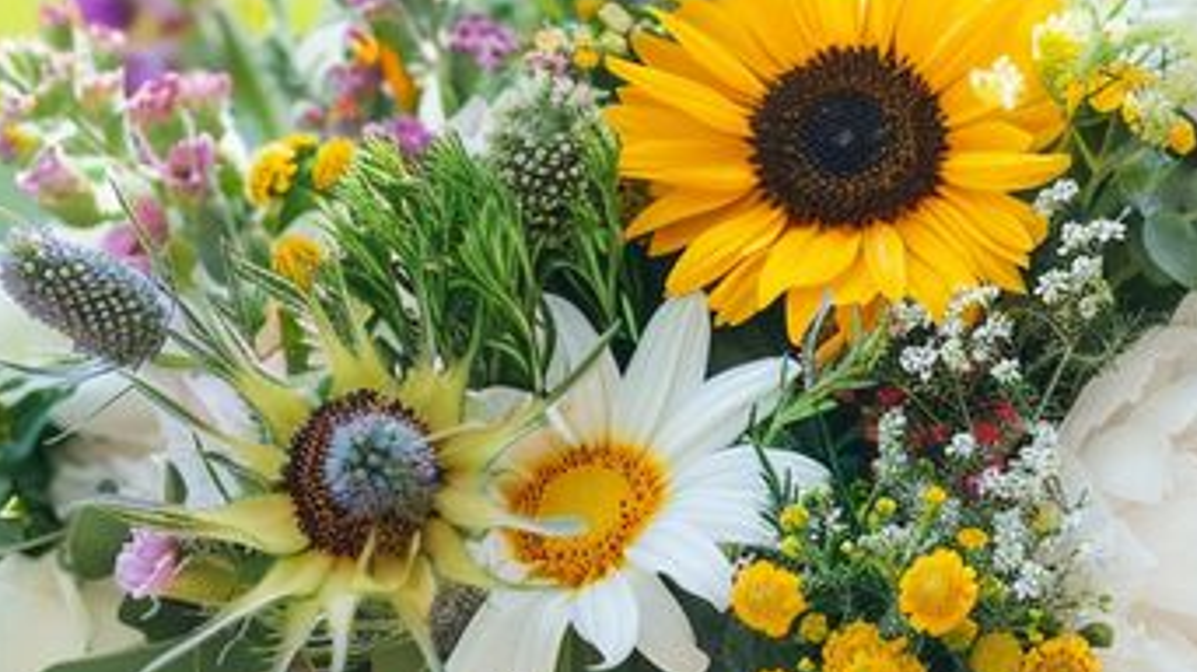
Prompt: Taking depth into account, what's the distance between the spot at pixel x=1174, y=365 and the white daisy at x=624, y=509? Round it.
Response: 11 cm.

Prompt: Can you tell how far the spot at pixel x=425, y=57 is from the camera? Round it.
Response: 83 cm.

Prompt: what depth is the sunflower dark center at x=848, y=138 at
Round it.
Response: 75 cm.

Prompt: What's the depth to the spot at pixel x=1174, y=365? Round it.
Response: 76 cm.

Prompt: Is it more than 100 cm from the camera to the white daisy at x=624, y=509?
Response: No.

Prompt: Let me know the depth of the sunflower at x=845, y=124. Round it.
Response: 75 cm.

